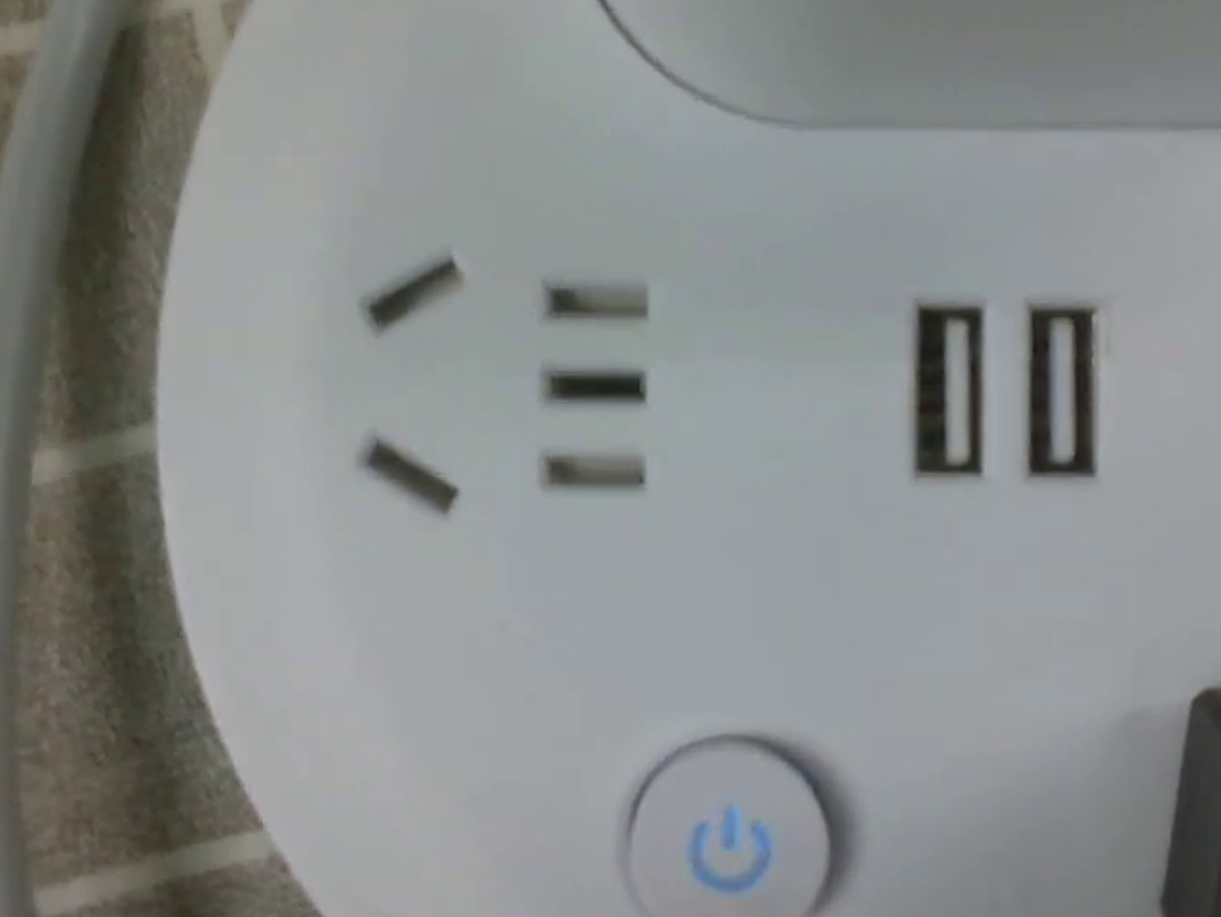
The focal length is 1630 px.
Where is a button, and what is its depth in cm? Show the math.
Position in the image: (725, 841)
Edges: (627, 849), (830, 849)
Apparent size = 830 - 627 = 203 px
True size ≈ 1.5 cm
Depth = focal length × true size / apparent size = 1630 × 1.5 / 203 = 12.0 cm
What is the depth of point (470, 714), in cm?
12.0
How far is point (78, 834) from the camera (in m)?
0.15
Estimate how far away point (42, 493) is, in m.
0.15
